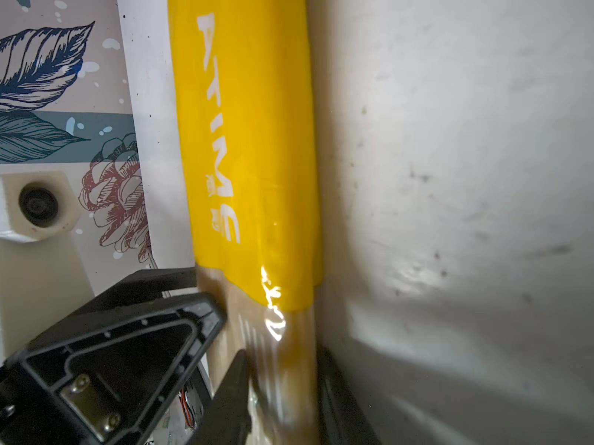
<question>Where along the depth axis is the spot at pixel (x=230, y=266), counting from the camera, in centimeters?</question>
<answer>8.8 centimeters.</answer>
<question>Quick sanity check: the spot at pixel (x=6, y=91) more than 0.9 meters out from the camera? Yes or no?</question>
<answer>No.</answer>
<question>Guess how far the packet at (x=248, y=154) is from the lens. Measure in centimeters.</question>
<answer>6.8 centimeters.</answer>
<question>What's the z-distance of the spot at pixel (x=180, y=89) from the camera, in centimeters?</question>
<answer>10.0 centimeters.</answer>
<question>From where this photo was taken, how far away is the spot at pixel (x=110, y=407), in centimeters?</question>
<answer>10.9 centimeters.</answer>
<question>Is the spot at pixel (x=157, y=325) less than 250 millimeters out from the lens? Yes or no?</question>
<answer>Yes.</answer>
